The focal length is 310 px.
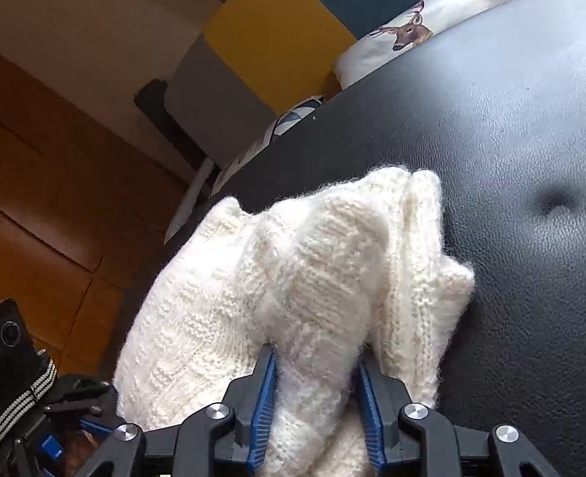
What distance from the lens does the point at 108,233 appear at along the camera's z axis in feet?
4.449

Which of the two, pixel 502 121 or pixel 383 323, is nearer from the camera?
pixel 383 323

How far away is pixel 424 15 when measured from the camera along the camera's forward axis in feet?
1.828

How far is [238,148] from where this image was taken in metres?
1.205

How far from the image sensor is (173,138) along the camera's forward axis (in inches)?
52.69

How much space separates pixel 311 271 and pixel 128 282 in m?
1.505

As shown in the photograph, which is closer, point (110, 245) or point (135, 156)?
point (110, 245)

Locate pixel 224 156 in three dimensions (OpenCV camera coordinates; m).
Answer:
(-0.298, -0.354, 1.274)

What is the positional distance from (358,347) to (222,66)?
1.169 metres

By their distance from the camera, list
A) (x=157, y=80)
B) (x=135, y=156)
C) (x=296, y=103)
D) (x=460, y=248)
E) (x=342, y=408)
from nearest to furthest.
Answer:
(x=342, y=408)
(x=460, y=248)
(x=296, y=103)
(x=157, y=80)
(x=135, y=156)

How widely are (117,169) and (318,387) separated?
177.9 cm

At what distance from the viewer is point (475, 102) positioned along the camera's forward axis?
0.663 feet

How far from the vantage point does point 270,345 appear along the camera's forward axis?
106 mm

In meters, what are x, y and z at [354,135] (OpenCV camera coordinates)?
(0.066, -0.113, 0.319)

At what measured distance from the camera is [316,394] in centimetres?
9.0

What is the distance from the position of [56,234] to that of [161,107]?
0.772 meters

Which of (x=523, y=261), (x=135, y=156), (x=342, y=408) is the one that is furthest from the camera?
(x=135, y=156)

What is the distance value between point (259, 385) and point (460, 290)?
92mm

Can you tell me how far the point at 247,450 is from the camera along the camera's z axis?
64 millimetres

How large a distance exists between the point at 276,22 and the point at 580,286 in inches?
41.56

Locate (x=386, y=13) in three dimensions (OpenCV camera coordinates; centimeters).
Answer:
(25.6, -67.7, 70.7)

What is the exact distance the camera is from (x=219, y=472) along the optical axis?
0.199ft
